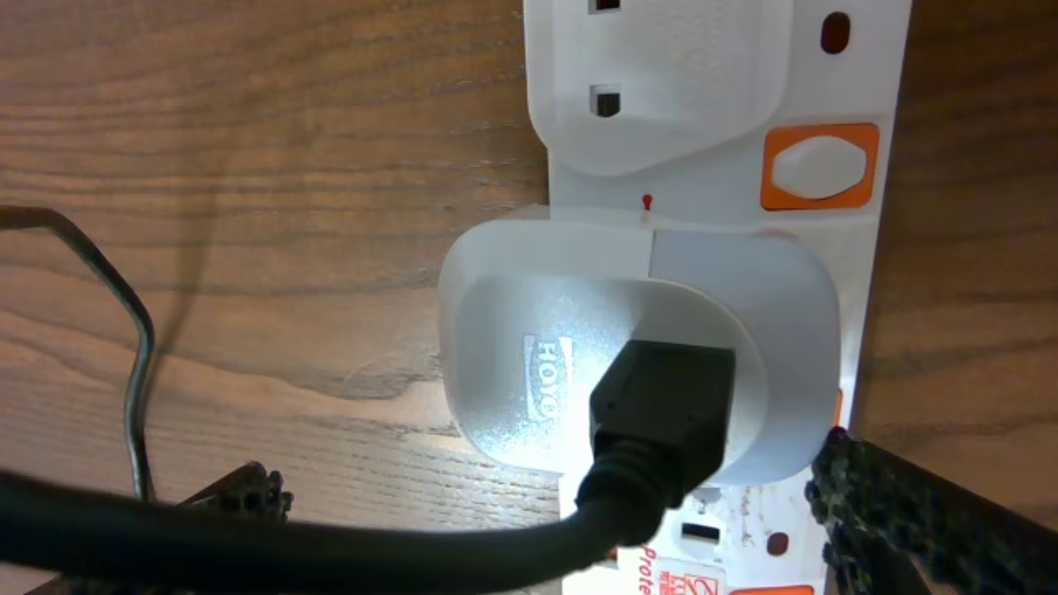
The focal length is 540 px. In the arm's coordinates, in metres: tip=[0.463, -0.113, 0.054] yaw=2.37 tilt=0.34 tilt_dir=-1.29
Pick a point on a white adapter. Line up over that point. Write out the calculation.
White adapter: pixel (714, 101)
Going straight down, the gripper lands at: (532, 473)
Gap right in the picture ≈ 0.027 m
Gap up in the picture ≈ 0.067 m
Picture right, in the arm's axes = (cos(yaw), sin(yaw)) = (cos(2.37), sin(2.37)) = (-0.717, 0.697)
Picture up, in the arm's axes = (-sin(yaw), cos(yaw)) = (-0.697, -0.717)
Move = gap right · picture right + gap up · picture up = 0.027 · (-0.717, 0.697) + 0.067 · (-0.697, -0.717) = (-0.066, -0.029) m
Goal = tip + move = (0.463, -0.113) + (-0.066, -0.029) = (0.397, -0.142) m
Distance to move = √((-0.066)² + (-0.029)²) = 0.072 m
Lined up already (within 0.02 m)? 0.072 ≥ 0.02, so no
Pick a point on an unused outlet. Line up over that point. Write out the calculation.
Unused outlet: pixel (604, 91)
Going straight down, the gripper lands at: (532, 473)
Gap right in the picture ≈ 0.007 m
Gap up in the picture ≈ 0.068 m
Picture right, in the arm's axes = (cos(yaw), sin(yaw)) = (cos(2.37), sin(2.37)) = (-0.717, 0.697)
Picture up, in the arm's axes = (-sin(yaw), cos(yaw)) = (-0.697, -0.717)
Move = gap right · picture right + gap up · picture up = 0.007 · (-0.717, 0.697) + 0.068 · (-0.697, -0.717) = (-0.052, -0.044) m
Goal = tip + move = (0.463, -0.113) + (-0.052, -0.044) = (0.411, -0.157) m
Distance to move = √((-0.052)² + (-0.044)²) = 0.068 m
Lined up already (within 0.02 m)? 0.068 ≥ 0.02, so no
